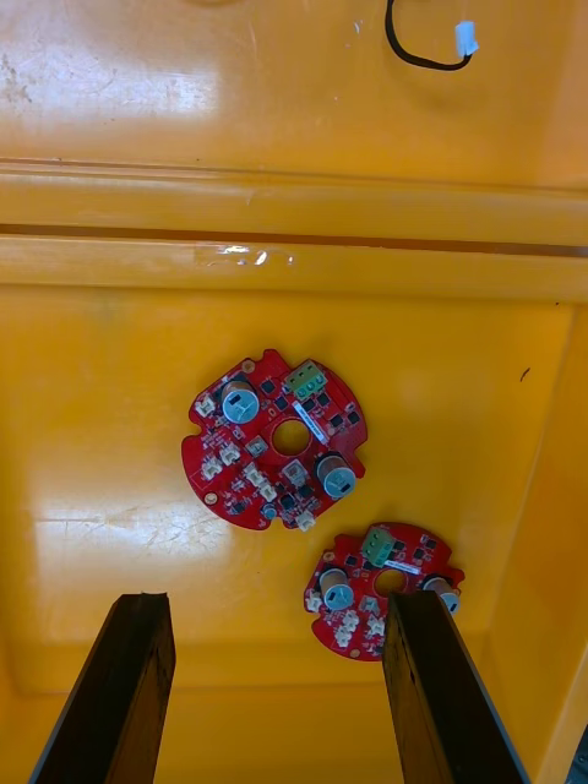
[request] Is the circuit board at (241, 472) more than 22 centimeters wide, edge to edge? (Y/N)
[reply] N
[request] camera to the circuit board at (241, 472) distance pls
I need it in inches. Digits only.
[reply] 9.3
